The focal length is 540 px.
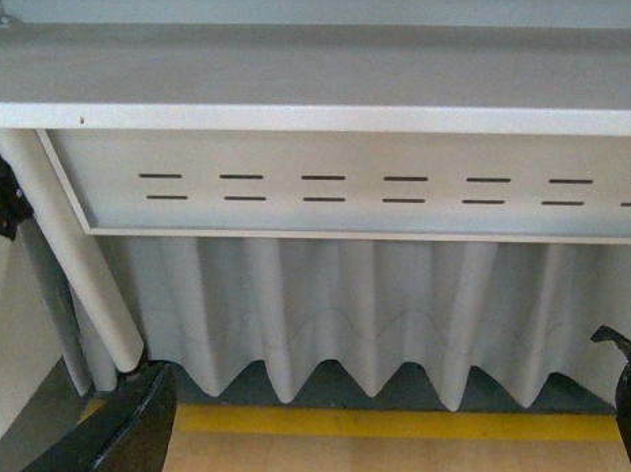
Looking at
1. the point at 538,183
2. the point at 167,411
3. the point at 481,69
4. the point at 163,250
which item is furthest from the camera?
the point at 163,250

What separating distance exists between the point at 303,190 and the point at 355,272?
0.557 ft

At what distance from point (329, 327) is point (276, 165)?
31.7cm

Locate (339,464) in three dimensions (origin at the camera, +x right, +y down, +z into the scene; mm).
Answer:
(33, 320, 742)

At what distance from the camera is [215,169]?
56.4 cm

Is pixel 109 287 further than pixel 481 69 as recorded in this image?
Yes

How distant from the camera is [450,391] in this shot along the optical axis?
0.782 metres

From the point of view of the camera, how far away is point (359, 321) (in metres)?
0.727

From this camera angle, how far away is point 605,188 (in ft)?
1.851

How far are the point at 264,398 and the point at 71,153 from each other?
479mm

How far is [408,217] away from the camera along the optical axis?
0.598 metres

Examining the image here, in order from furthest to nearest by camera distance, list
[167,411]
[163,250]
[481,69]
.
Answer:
1. [163,250]
2. [481,69]
3. [167,411]

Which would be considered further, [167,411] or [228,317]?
[228,317]

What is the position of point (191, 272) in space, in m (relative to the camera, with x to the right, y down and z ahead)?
(-0.163, 0.049, 0.718)

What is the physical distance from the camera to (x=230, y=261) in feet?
2.473

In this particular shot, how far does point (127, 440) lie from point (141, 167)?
515 mm

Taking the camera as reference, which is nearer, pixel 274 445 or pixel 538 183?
pixel 538 183

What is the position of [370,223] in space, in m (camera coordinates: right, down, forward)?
(0.061, -0.013, 0.602)

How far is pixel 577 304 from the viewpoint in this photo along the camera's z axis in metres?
0.750

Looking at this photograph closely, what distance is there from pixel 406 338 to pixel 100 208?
0.460 metres

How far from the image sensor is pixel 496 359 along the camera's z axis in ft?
2.677

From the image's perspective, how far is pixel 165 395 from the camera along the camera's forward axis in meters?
0.095

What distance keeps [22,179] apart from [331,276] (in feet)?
1.295
